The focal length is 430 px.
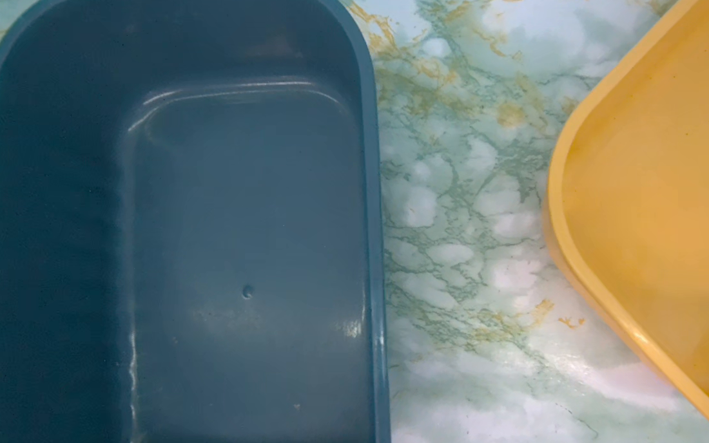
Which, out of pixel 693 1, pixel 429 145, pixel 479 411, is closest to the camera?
pixel 693 1

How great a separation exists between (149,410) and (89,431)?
0.086 feet

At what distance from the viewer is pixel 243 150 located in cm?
25.4

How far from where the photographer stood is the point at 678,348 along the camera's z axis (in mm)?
195

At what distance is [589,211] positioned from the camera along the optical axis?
0.701 ft

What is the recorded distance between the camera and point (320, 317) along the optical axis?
23.2 cm

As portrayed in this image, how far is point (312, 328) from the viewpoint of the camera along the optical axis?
0.231 meters

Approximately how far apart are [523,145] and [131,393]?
0.808ft

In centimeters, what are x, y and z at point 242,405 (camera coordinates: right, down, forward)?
(-5.7, 9.3, 23.1)

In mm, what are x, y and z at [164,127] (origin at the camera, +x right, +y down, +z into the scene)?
(-101, -46, 265)

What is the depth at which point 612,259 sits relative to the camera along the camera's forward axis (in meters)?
0.208

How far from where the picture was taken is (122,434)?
0.789ft

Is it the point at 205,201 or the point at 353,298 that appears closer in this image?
the point at 353,298

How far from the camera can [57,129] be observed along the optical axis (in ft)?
0.777

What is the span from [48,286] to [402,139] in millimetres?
182

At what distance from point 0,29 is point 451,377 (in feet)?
1.042

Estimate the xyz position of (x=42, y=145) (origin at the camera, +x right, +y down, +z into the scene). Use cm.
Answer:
(-14.1, -3.0, 23.0)

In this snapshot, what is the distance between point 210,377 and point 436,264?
0.133m

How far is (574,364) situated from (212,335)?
0.193 meters

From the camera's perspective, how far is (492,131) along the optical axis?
0.767 feet

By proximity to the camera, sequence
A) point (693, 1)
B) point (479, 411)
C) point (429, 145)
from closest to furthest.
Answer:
point (693, 1) < point (479, 411) < point (429, 145)

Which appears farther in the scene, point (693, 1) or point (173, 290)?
point (173, 290)

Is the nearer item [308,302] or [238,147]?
[308,302]
